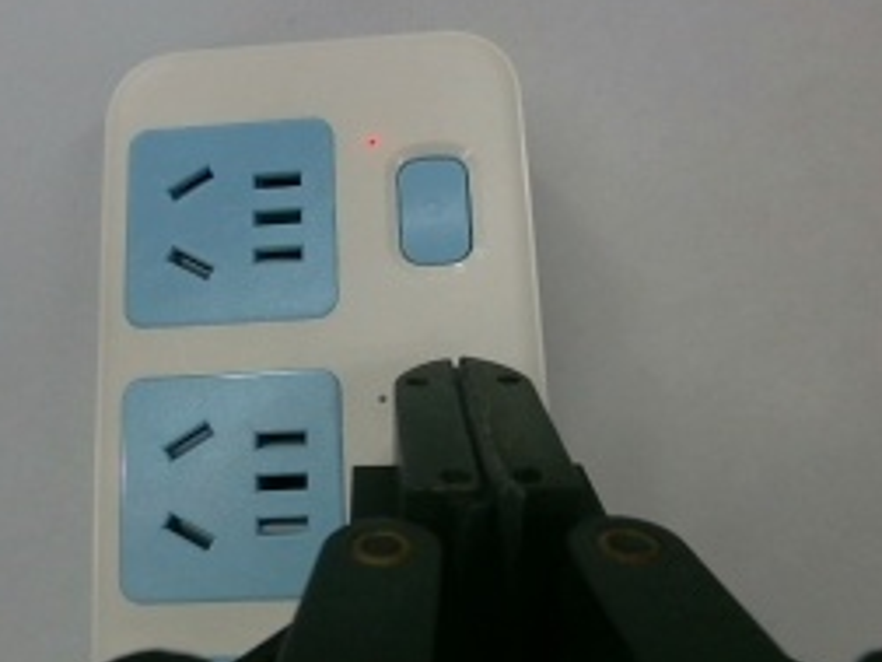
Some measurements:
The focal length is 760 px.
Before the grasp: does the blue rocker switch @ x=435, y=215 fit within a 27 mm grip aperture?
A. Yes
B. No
A.
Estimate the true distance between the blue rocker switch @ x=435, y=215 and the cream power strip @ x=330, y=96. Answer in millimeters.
27 mm
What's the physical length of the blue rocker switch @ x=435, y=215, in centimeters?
1.8 cm
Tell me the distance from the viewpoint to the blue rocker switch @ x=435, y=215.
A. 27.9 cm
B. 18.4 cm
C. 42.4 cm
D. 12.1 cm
D.
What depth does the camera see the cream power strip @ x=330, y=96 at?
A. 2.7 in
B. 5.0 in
B.
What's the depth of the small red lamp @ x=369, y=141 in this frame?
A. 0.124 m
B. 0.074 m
A.
